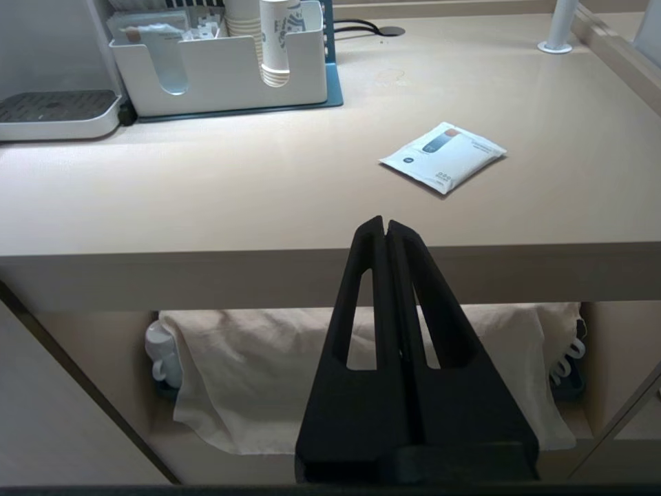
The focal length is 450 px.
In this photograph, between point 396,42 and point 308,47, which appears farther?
point 396,42

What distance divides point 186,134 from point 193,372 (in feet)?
1.348

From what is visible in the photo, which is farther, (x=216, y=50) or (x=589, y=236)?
(x=216, y=50)

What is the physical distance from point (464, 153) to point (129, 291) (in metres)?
0.411

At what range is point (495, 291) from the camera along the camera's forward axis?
0.469m

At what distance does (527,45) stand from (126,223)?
71.3 centimetres

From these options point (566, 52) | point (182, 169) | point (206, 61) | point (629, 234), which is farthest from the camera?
point (566, 52)

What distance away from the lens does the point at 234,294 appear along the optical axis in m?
0.485

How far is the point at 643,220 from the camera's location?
17.10 inches

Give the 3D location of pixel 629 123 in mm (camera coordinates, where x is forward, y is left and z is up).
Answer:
(567, -391, 163)

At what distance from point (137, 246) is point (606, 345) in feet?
2.329

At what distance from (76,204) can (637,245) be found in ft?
1.941

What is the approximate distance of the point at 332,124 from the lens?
607 mm

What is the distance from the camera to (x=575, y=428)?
766mm

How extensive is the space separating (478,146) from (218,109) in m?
0.362

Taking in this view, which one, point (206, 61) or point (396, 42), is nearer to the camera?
point (206, 61)

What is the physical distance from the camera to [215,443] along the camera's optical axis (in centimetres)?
79.3

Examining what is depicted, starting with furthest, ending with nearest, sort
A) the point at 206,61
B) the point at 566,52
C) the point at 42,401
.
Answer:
the point at 566,52 > the point at 42,401 > the point at 206,61

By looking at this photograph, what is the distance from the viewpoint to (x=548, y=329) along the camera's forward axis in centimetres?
71.3

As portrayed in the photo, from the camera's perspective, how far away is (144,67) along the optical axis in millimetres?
597

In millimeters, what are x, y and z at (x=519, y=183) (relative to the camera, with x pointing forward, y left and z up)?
(488, -210, 72)

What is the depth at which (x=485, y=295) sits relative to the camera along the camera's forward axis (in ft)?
1.561

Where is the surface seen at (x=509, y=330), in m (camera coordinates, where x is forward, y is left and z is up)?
(0.703, -0.287, -0.132)
